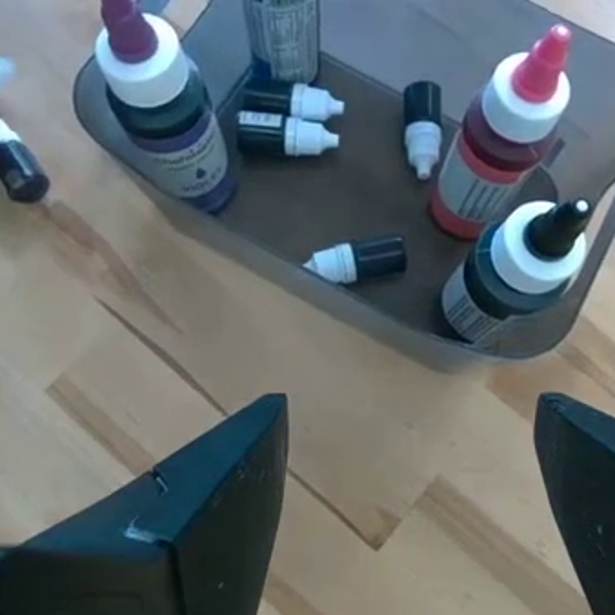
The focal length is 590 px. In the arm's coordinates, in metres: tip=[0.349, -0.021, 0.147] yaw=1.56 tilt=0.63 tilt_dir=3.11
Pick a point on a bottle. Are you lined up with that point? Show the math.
Bottle: at (504, 139)
Where the gripper would land if lowered vertically: (387, 466)
Offset right in the picture ≈ 0.039 m
Offset up in the picture ≈ 0.109 m
Picture right, in the arm's axes = (cos(yaw), sin(yaw)) = (cos(1.56), sin(1.56)) = (0.011, 1.000)
Picture up, in the arm's axes = (-sin(yaw), cos(yaw)) = (-1.000, 0.011)
Move = offset right * picture right + offset up * picture up = 0.039 * (0.011, 1.000) + 0.109 * (-1.000, 0.011) = (-0.109, 0.040) m
New position = tip + move = (0.349, -0.021) + (-0.109, 0.040) = (0.240, 0.019) m
Distance to move = sqrt((-0.109)^2 + 0.040^2) = 0.116 m
Lined up (within 0.02 m)? 0.116 >= 0.02, so no
